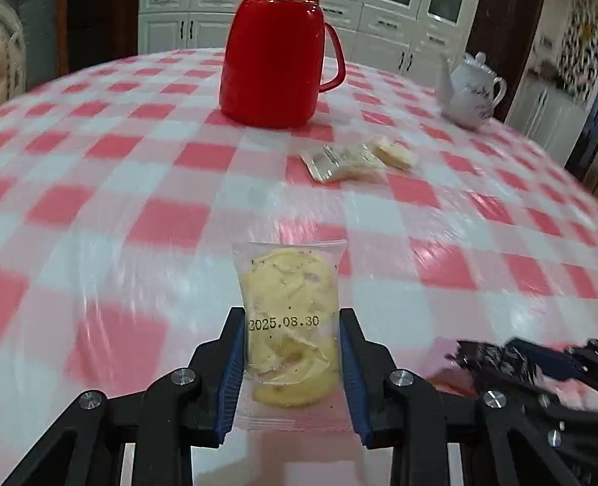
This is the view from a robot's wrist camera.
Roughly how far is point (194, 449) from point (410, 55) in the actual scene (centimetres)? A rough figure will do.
About 236cm.

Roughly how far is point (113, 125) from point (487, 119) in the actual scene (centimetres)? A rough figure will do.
About 67cm.

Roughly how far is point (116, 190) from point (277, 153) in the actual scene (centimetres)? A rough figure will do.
About 17cm.

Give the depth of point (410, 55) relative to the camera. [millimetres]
Roughly 1833mm from the viewpoint.

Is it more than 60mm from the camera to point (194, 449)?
Yep.

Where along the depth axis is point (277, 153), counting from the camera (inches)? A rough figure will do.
13in from the camera.

